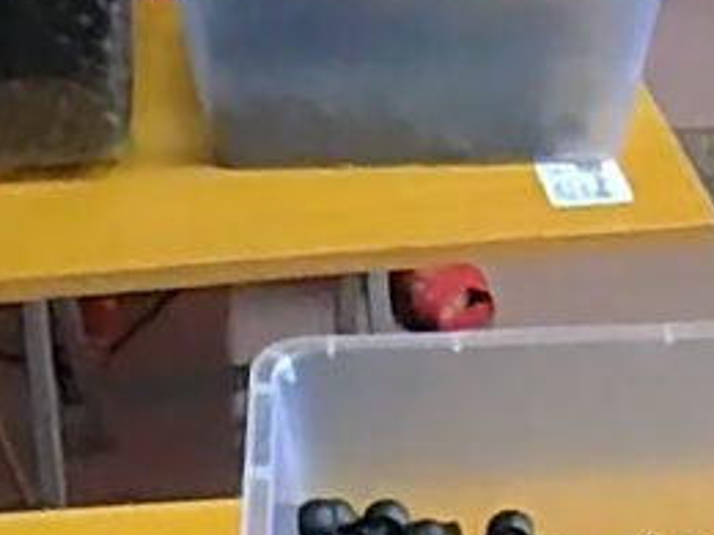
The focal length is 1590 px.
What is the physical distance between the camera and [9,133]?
36.03 inches

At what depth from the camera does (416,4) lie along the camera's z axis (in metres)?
0.906

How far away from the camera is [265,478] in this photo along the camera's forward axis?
0.514 meters

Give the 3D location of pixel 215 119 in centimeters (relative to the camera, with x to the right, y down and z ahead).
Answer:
(-8.3, -8.7, 95.2)

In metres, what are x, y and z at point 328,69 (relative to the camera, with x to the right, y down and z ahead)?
(-0.016, -0.113, 0.924)

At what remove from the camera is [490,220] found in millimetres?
948

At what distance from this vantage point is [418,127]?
93.5cm

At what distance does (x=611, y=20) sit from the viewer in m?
0.896

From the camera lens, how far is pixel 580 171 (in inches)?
36.48

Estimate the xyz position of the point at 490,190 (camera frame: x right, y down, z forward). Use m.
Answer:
(0.079, -0.045, 0.940)

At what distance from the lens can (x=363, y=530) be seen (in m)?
0.573

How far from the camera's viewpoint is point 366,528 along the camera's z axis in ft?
1.886
